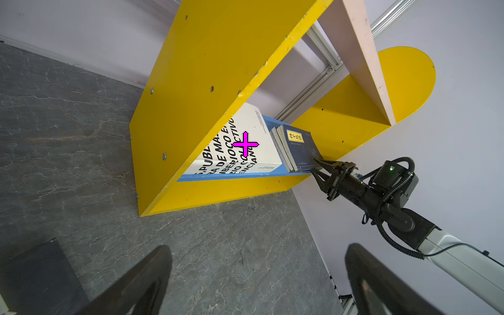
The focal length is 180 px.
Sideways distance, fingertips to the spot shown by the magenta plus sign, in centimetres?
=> left by 1.3 centimetres
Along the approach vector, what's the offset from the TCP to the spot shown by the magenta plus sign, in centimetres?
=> 24.8 centimetres
